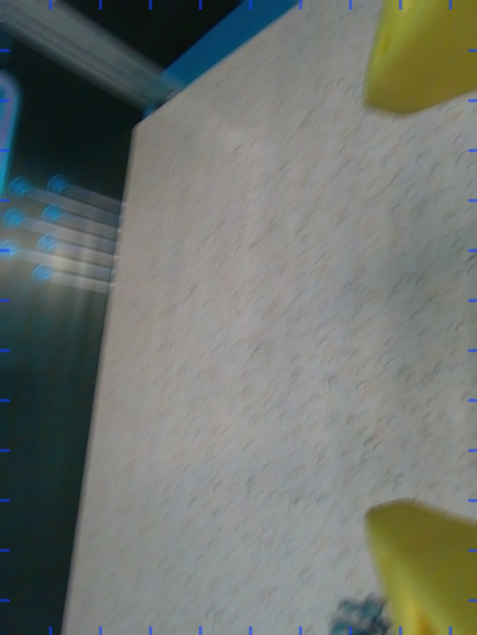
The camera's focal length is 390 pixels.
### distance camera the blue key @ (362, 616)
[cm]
The distance between the lens and the blue key @ (362, 616) is 21.2cm.

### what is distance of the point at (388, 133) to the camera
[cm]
From the viewpoint of this photo, the point at (388, 133) is 24.8cm away.

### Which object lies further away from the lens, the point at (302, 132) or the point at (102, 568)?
Measured from the camera, the farther of the point at (302, 132) and the point at (102, 568) is the point at (102, 568).

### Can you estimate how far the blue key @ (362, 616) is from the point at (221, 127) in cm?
The point at (221, 127) and the blue key @ (362, 616) are 40.3cm apart.

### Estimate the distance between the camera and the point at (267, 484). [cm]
The point at (267, 484) has a depth from the camera of 27.4cm.

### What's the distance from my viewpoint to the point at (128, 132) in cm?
The distance between the lens and the point at (128, 132) is 53.2cm.

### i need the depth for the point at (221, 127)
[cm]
The photo places the point at (221, 127) at a depth of 38.5cm.

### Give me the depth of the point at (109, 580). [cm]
The depth of the point at (109, 580) is 40.5cm.

